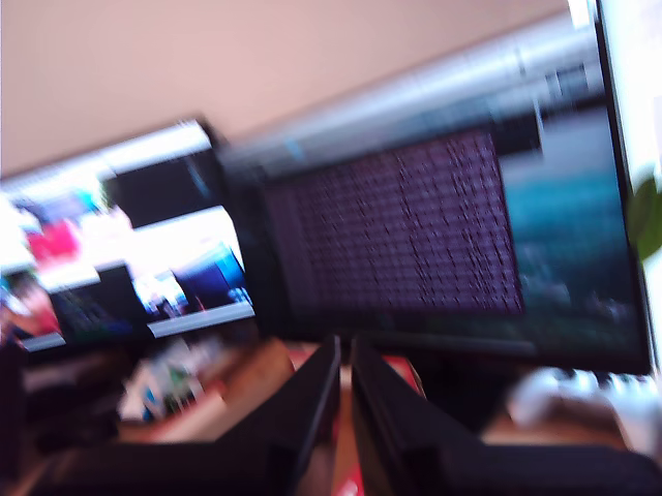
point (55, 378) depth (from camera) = 107.0 centimeters.
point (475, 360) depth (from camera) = 51.8 centimeters.
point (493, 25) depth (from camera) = 59.7 centimeters.
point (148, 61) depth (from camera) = 76.4 centimeters.
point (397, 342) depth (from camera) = 58.3 centimeters.
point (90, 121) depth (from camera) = 82.1 centimeters.
